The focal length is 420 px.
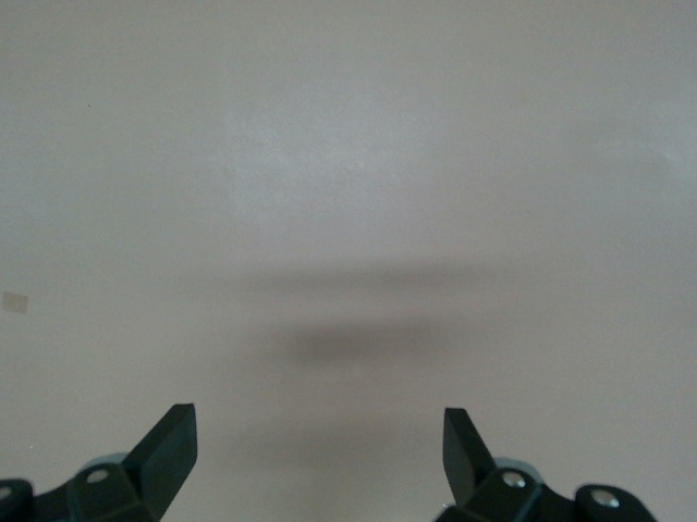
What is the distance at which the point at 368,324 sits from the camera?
1.784ft

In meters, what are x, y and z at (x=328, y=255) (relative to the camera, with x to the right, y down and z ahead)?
(-0.029, -0.010, 0.530)

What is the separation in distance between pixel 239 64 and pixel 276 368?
0.378 m

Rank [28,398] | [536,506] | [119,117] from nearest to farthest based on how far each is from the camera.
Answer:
[536,506], [119,117], [28,398]

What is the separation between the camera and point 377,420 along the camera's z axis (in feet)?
1.840

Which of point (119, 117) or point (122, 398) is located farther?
point (122, 398)

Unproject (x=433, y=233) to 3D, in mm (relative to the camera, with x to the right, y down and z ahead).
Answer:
(104, -37, 532)

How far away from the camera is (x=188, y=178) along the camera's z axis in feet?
1.683

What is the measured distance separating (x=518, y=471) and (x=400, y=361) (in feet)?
1.482

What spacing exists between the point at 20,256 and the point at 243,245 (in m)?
0.277

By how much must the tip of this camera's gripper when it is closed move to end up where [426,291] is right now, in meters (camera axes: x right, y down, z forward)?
(0.107, -0.022, 0.378)

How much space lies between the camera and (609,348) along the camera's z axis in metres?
0.560

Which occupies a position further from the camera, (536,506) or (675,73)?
(675,73)

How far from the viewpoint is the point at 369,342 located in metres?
0.547

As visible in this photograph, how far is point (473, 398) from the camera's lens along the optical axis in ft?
1.843

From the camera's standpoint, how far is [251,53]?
498 millimetres

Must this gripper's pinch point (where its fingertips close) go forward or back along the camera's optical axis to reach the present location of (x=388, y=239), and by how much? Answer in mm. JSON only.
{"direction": "forward", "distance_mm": 367}

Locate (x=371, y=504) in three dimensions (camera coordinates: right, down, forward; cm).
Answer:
(2.8, 33.3, 57.6)

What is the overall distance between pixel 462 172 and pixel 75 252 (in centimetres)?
49.1

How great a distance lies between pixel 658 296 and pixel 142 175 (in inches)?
26.80

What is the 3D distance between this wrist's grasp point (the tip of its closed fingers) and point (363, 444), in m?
0.442

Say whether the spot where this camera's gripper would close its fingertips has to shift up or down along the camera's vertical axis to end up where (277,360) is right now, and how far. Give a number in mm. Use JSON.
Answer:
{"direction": "down", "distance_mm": 67}

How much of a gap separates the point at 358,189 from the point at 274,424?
1.070 ft

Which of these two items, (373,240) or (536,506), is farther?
(373,240)

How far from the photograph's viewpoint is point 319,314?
0.540 meters

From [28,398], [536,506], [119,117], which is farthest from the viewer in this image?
[28,398]

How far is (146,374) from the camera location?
21.33 inches
